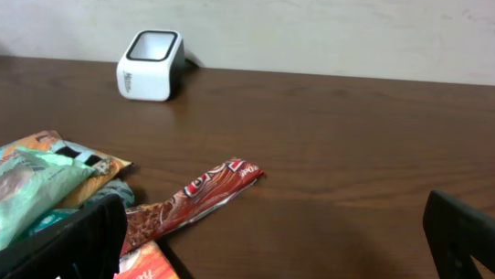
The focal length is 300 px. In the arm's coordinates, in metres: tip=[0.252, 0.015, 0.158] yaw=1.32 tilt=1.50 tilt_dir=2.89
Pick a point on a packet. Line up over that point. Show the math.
Packet: pixel (26, 183)
Spot straight below the gripper: below the picture
Gap right in the picture ≈ -0.209 m
Gap up in the picture ≈ 0.123 m
Picture right, in the arm's axes = (cos(yaw), sin(yaw)) = (cos(1.32), sin(1.32)) = (0.248, 0.969)
Picture up, in the arm's axes = (-sin(yaw), cos(yaw)) = (-0.969, 0.248)
Move = gap right × picture right + gap up × picture up = -0.209 × (0.248, 0.969) + 0.123 × (-0.969, 0.248) = (-0.171, -0.172) m
New position = tip + move = (0.252, 0.015) + (-0.171, -0.172) = (0.081, -0.157) m
Length of the move = √((-0.171)² + (-0.172)²) = 0.243 m
Already lined up (within 0.02 m)? 0.243 ≥ 0.02, so no
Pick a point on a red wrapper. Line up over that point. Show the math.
Red wrapper: pixel (155, 219)
Spot straight below the gripper: below the picture
Gap right in the picture ≈ -0.096 m
Gap up in the picture ≈ 0.109 m
Picture right, in the arm's axes = (cos(yaw), sin(yaw)) = (cos(1.32), sin(1.32)) = (0.248, 0.969)
Picture up, in the arm's axes = (-sin(yaw), cos(yaw)) = (-0.969, 0.248)
Move = gap right × picture right + gap up × picture up = -0.096 × (0.248, 0.969) + 0.109 × (-0.969, 0.248) = (-0.129, -0.066) m
New position = tip + move = (0.252, 0.015) + (-0.129, -0.066) = (0.123, -0.051) m
Length of the move = √((-0.129)² + (-0.066)²) = 0.145 m
Already lined up (within 0.02 m)? 0.145 ≥ 0.02, so no
